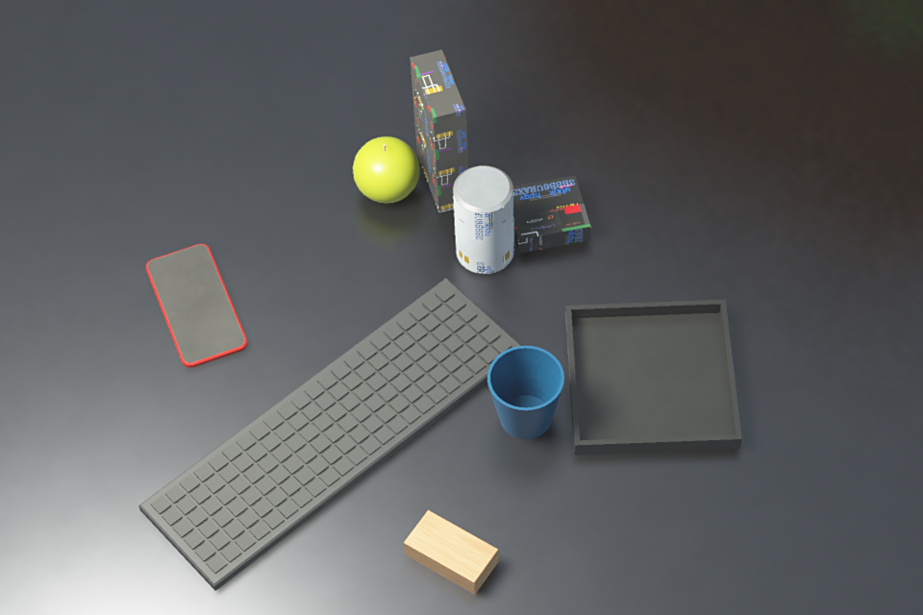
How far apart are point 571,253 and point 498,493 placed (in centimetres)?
32.6

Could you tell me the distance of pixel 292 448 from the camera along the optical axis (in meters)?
2.289

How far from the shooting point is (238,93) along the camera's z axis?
2598mm

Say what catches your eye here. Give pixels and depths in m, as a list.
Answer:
- tray (652, 378): 2.342 m
- block (451, 552): 2.200 m

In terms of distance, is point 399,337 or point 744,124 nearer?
point 399,337

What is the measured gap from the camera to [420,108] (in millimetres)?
2414

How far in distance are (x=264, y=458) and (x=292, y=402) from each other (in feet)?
0.249

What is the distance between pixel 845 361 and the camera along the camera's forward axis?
235.1cm

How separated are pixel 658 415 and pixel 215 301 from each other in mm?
514

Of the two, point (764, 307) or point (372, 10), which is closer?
point (764, 307)

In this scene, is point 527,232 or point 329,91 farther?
point 329,91

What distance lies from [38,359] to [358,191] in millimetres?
418

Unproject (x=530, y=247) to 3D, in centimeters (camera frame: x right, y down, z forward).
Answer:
(7.8, -6.9, 244.2)

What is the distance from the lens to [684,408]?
231.9cm

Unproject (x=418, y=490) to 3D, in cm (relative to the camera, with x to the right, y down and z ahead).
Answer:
(-4.5, 19.5, 227.4)

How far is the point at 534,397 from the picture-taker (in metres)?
2.332

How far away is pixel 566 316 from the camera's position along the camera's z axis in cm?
237.1

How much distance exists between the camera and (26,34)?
266.4 cm
